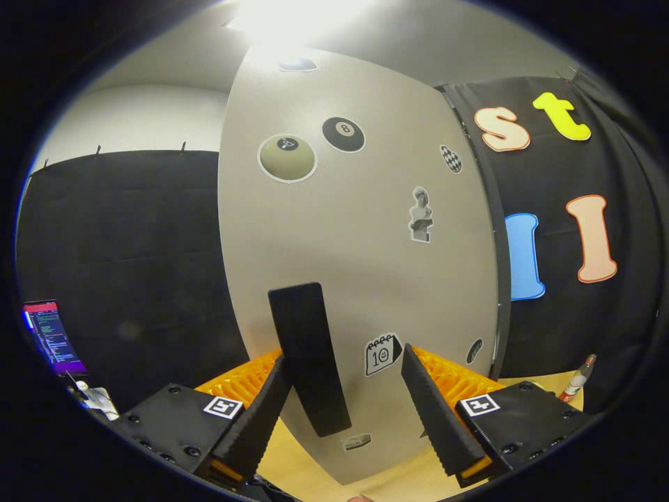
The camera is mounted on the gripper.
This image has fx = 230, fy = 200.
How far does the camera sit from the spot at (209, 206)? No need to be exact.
The distance between the lens and the spot at (209, 206) is 0.94 meters.
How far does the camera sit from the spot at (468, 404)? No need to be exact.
The distance between the lens and the spot at (468, 404) is 0.06 meters.
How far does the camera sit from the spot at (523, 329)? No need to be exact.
The distance between the lens and the spot at (523, 329) is 0.46 meters.
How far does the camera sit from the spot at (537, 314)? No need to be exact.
The distance between the lens and the spot at (537, 314) is 0.44 meters.
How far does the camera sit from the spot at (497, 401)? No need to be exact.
The distance between the lens and the spot at (497, 401) is 0.05 meters.
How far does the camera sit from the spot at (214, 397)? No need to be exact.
The distance between the lens and the spot at (214, 397) is 0.07 meters.
